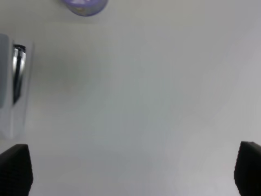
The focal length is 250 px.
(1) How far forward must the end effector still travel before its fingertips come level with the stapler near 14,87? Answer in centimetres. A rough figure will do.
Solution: Around 19 cm
